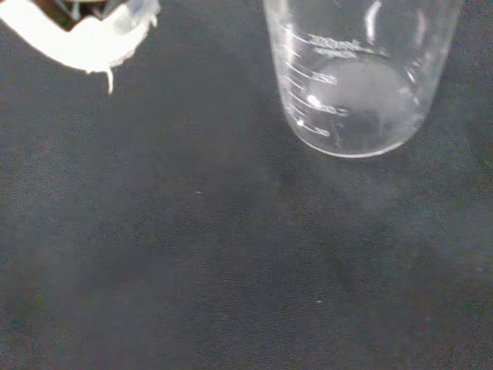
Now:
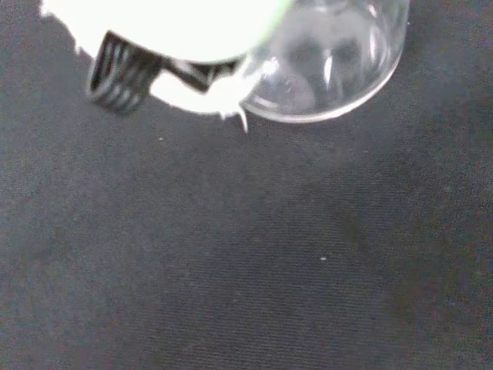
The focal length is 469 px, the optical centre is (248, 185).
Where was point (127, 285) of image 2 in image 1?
[177, 312]
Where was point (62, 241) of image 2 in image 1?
[124, 273]
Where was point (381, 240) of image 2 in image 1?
[366, 290]
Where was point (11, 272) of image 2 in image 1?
[86, 296]
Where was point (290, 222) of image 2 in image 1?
[299, 270]
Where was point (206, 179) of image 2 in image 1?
[236, 230]
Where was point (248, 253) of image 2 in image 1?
[267, 293]
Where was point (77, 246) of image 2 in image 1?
[137, 278]
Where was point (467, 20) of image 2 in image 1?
[446, 108]
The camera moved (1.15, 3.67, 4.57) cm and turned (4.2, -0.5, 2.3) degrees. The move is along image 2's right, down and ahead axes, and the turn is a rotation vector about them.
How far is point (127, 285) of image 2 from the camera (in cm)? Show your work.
Same point in image 1: (177, 312)
Lens distortion: small
With the camera's turn undone = (177, 312) rotated by (-4.2, 0.5, -2.3) degrees = (186, 352)
Shift in y = 352 - 285 = 67 px
Pixels from centre = 352 - 185 = 167 px
Depth = (focal length * move down - pixels from centre * move ahead) / shift = (469 * 3.67 - 167 * 4.57) / 67 = (1721.23 - 763.19) / 67 = 958.04 / 67 = 14.3 cm
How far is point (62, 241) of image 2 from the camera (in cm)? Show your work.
Same point in image 1: (124, 273)
Lens distortion: small
With the camera's turn undone = (124, 273) rotated by (-4.2, 0.5, -2.3) degrees = (131, 314)
Shift in y = 314 - 241 = 73 px
Pixels from centre = 314 - 185 = 129 px
Depth = (focal length * move down - pixels from centre * move ahead) / shift = (469 * 3.67 - 129 * 4.57) / 73 = (1721.23 - 589.53) / 73 = 1131.7 / 73 = 15.5 cm
